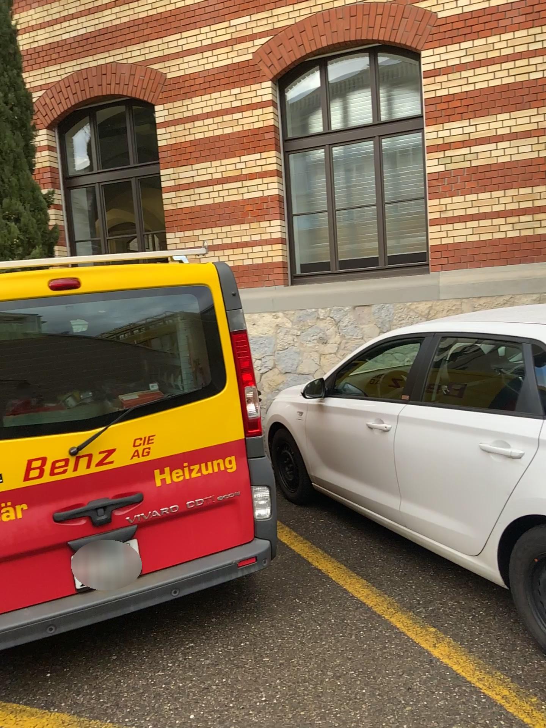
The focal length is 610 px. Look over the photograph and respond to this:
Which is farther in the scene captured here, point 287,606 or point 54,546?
point 287,606

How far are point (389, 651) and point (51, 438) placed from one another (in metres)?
1.79

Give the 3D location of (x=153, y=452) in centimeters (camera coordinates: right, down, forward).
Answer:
(-56, 46, 288)

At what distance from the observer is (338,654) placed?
273 cm

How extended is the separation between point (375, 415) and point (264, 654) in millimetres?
1469

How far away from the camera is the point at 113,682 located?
2.70 m

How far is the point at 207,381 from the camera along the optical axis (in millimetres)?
2988

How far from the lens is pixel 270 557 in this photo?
3678mm

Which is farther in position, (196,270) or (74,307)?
(196,270)

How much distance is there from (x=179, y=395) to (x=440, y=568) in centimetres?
182

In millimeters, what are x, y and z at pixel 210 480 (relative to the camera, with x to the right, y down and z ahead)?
(-304, 617, 3000)

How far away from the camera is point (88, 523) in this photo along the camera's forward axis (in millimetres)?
2760

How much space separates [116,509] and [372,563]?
1.63m

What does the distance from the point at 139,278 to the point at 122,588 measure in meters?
1.44

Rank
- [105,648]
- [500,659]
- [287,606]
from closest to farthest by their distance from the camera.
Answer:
1. [500,659]
2. [105,648]
3. [287,606]

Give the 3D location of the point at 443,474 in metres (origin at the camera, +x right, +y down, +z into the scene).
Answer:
(0.87, 0.61, 3.08)

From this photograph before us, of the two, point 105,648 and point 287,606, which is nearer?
point 105,648

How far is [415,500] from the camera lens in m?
3.36

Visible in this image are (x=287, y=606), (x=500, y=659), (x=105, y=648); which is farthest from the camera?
(x=287, y=606)

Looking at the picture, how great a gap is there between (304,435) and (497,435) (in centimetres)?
184

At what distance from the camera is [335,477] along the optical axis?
4.18 m

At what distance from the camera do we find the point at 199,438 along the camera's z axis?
2.97 meters

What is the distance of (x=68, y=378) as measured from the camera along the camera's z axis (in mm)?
2719
